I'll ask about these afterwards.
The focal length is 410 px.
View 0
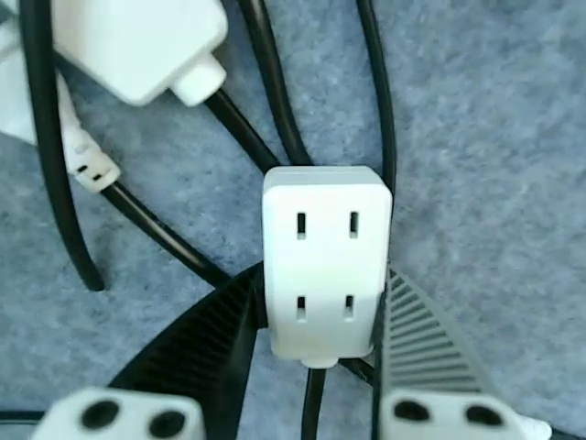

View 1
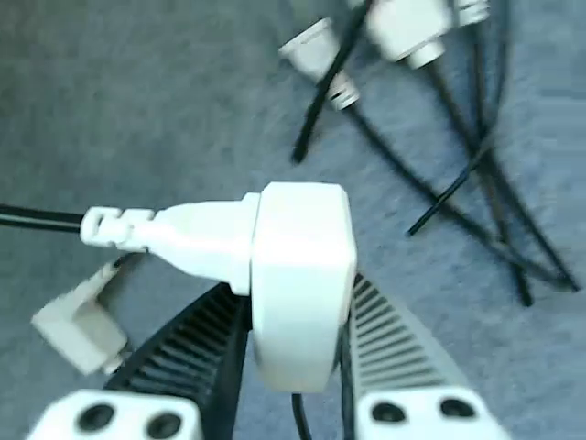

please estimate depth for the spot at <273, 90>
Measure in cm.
20.2 centimeters
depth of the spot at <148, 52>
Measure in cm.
20.8 centimeters
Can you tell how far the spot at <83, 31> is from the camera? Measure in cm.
21.1 centimeters
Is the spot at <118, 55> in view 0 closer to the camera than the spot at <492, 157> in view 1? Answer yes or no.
yes
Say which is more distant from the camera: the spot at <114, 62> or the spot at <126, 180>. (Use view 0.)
the spot at <126, 180>
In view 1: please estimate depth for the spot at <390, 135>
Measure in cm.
19.8 centimeters
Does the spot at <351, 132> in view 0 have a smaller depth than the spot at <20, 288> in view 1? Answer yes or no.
yes
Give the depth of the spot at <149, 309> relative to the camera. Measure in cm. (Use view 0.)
12.7 centimeters
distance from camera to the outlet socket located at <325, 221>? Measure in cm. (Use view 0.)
9.9 centimeters
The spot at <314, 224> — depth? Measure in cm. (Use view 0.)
10.0 centimeters
